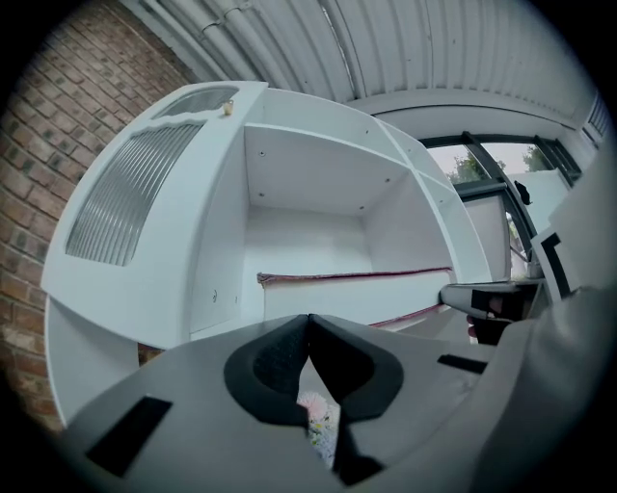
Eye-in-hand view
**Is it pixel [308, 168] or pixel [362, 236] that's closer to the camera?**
Pixel [308, 168].

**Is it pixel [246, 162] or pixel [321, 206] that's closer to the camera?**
Pixel [246, 162].

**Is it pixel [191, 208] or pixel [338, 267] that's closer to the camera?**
Pixel [191, 208].

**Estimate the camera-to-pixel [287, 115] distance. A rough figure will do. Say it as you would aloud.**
Forty-four centimetres.

